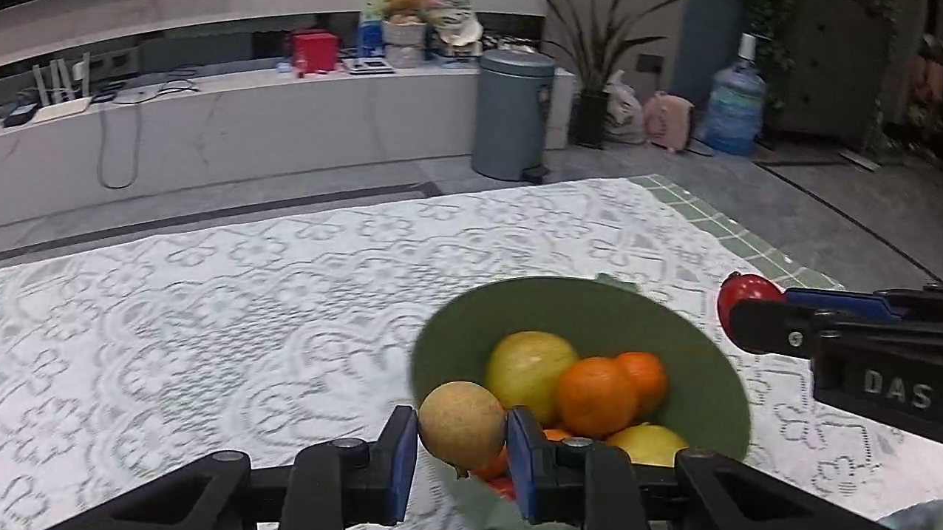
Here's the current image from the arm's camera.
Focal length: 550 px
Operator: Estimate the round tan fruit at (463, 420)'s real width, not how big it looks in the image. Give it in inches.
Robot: Approximately 1.0 inches.
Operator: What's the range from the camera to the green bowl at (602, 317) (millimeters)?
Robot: Approximately 379 millimeters.
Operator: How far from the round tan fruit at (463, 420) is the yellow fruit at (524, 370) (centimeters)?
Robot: Approximately 19.7 centimeters.
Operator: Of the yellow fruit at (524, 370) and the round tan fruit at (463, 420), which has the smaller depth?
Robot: The round tan fruit.
